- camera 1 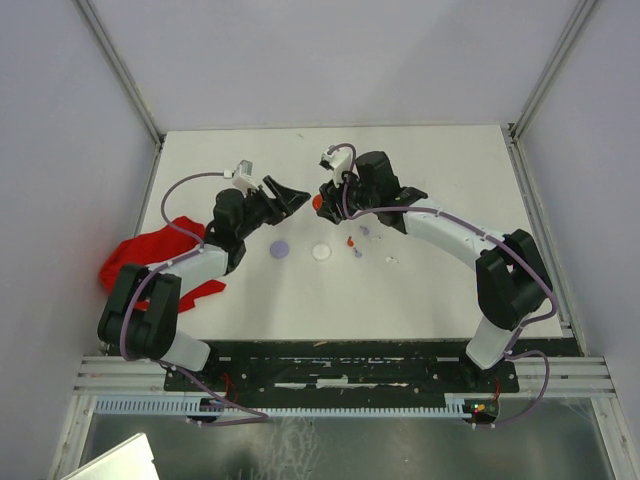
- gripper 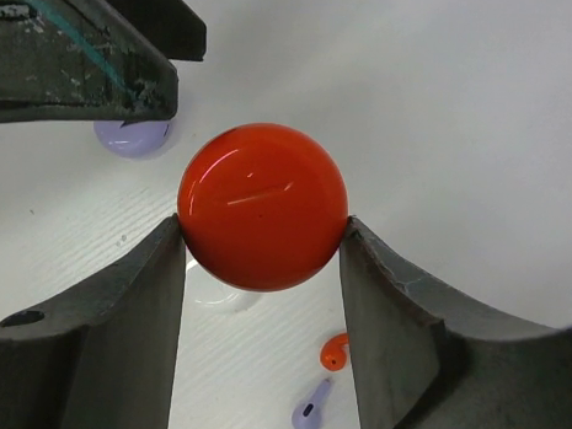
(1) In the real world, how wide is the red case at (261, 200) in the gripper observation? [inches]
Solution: 1.8 in
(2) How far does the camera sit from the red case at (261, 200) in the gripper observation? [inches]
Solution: 5.1 in
